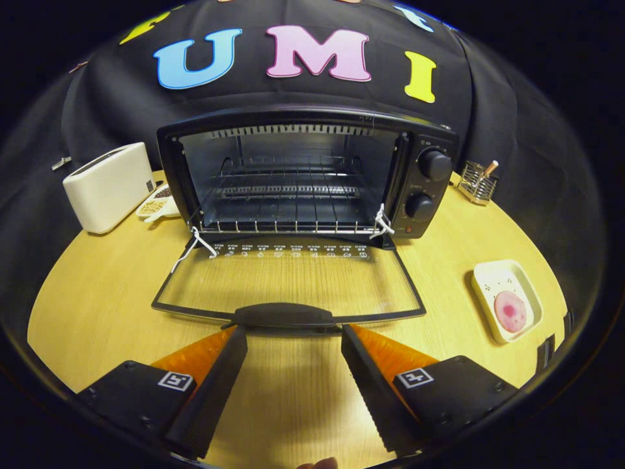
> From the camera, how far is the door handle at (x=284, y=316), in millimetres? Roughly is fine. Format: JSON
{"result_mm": 180}
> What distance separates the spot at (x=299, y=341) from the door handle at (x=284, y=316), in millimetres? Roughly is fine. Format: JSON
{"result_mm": 36}
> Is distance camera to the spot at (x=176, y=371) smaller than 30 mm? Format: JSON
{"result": false}
